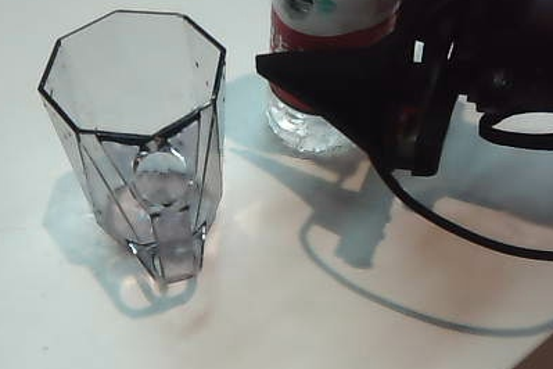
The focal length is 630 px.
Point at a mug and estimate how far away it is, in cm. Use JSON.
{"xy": [140, 143], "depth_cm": 24.5}
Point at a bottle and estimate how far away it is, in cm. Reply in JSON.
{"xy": [338, 11], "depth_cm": 28.3}
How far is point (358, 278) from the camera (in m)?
0.320
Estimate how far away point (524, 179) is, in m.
0.347
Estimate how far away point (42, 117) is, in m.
0.398
